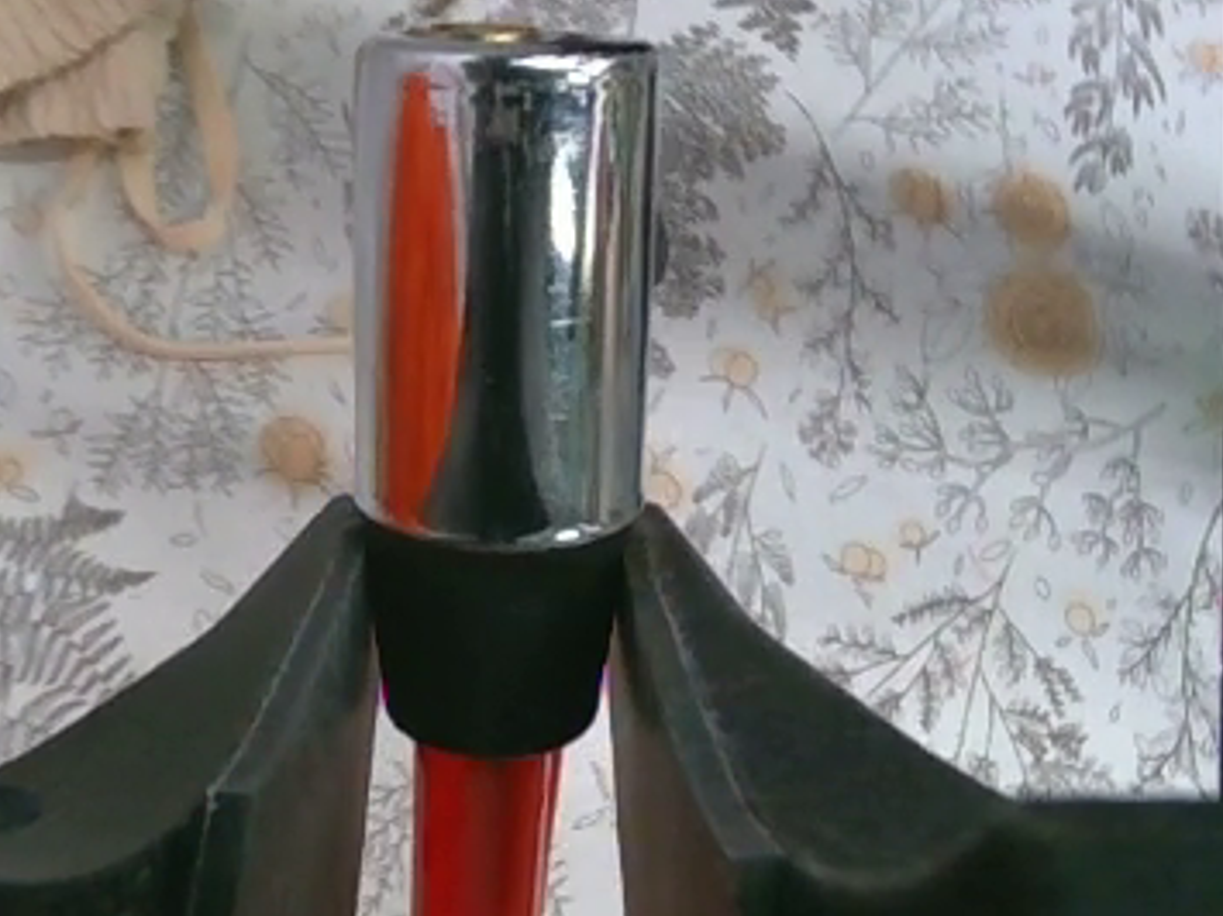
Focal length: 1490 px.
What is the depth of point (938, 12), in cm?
52.3
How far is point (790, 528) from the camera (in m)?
0.434
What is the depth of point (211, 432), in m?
0.418
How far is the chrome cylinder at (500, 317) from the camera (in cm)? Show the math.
Physical size ~ 4.1 cm
Edges: (494, 546), (508, 29)
Size in pixels = sqrt((508 - 494)**2 + (546 - 29)**2) = 517 px
Depth = focal length * physical size / size in pixels = 1490 * 4.1 / 517 = 11.8 cm
